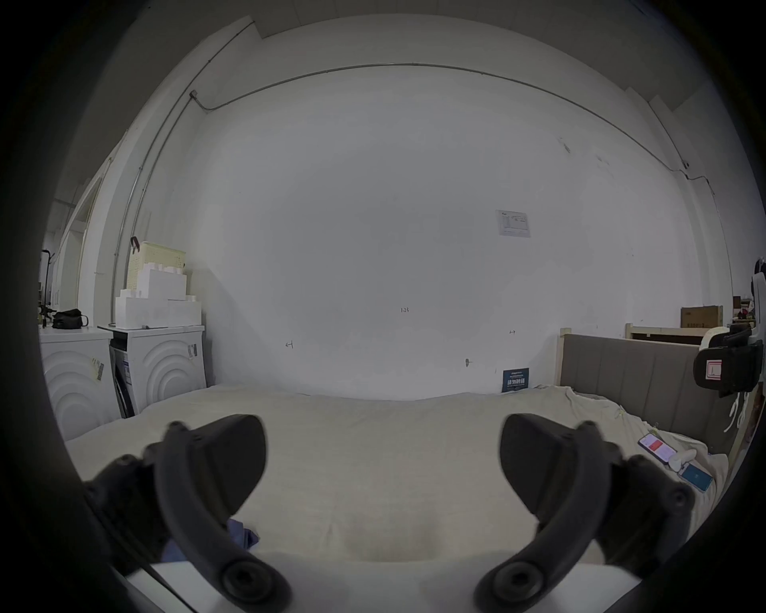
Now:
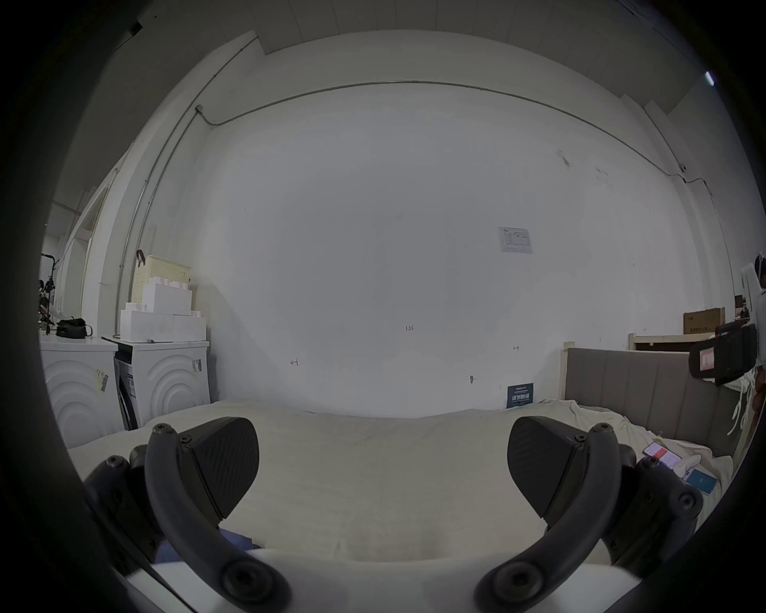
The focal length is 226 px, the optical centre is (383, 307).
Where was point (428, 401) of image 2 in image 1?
[423, 383]
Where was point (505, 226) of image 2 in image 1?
[503, 209]
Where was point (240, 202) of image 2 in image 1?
[234, 186]
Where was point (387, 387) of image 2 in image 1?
[382, 369]
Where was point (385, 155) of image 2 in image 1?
[382, 136]
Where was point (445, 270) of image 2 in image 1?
[441, 252]
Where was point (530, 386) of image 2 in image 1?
[526, 371]
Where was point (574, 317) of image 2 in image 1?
[571, 303]
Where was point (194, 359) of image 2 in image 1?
[189, 344]
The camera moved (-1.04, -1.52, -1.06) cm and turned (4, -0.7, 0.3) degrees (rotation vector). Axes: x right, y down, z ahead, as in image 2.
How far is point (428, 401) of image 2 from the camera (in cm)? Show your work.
In image 1: (423, 383)
Lens distortion: small
Without the rotation = (423, 383) rotated by (-4, 0.7, -0.3) degrees = (427, 401)
Parallax in x = 427 − 428 = -1 px, too small to triangulate
Estimated depth ≈ 111.9 cm
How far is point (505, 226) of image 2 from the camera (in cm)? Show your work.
In image 1: (503, 209)
Lens distortion: too large to triangulate
Estimated depth ≈ 119.8 cm
